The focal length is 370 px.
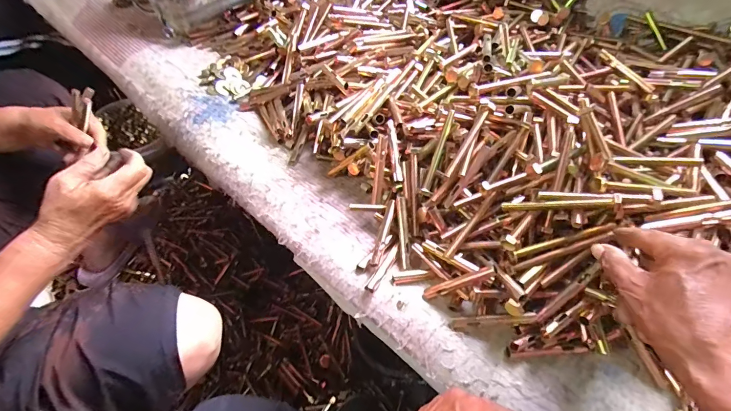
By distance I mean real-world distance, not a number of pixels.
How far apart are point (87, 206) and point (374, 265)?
31.0cm

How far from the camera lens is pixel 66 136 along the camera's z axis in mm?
494

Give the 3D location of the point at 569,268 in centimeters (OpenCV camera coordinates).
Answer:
(20.4, 6.4, 37.0)

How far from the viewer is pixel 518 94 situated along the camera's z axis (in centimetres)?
46.2

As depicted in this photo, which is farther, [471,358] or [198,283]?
[198,283]

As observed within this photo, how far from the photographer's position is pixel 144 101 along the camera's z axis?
0.618 m

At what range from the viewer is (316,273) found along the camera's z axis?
1.453ft

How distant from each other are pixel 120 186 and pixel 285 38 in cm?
35.4

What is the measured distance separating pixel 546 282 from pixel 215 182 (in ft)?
1.476

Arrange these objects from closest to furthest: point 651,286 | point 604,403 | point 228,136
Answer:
point 651,286 → point 604,403 → point 228,136

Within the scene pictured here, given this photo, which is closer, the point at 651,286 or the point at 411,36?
the point at 651,286

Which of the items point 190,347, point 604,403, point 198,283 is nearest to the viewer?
point 604,403

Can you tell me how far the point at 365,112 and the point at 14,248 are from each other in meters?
0.408

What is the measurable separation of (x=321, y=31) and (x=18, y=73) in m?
0.544

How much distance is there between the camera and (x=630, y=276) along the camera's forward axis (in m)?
0.290

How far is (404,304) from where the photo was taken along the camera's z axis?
404mm

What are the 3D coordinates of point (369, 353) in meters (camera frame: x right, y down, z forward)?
(0.008, 0.311, 0.776)

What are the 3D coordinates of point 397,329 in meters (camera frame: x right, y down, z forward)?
(0.035, 0.132, 0.393)

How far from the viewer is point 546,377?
374 millimetres

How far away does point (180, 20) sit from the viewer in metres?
0.651

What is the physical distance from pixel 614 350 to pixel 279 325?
64.0cm

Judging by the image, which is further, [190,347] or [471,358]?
[190,347]

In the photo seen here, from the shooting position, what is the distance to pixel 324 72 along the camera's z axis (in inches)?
22.15
